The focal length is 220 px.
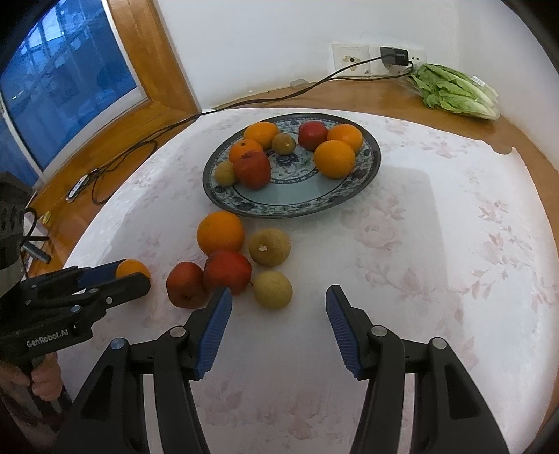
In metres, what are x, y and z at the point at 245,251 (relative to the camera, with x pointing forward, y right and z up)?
(0.158, -0.025, -0.012)

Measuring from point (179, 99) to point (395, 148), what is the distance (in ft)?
1.459

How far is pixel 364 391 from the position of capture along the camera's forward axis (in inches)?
3.57

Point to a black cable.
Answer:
(146, 139)

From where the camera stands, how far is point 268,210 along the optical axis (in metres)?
0.170

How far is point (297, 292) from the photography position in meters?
0.136

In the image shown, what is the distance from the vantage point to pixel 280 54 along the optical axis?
1.131ft

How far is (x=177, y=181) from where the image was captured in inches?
9.55

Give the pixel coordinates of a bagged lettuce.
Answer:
[454, 91]

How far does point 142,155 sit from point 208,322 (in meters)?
0.423

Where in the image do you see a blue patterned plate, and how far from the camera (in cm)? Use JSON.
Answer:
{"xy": [370, 164], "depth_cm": 17.1}

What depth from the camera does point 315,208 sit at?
0.501 ft

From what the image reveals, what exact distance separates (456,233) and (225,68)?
495 millimetres

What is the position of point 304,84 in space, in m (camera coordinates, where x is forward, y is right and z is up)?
(0.388, 0.054, 0.330)

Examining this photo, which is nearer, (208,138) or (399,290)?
(399,290)

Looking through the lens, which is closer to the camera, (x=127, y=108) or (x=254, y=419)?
(x=254, y=419)

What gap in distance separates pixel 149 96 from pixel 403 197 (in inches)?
20.77

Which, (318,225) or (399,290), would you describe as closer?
(399,290)

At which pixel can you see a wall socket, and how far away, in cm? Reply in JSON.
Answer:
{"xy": [378, 68], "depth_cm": 36.2}

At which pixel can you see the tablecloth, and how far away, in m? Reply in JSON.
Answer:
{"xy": [437, 244], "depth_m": 0.129}

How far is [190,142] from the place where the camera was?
30.7 centimetres

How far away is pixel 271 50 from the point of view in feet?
1.098
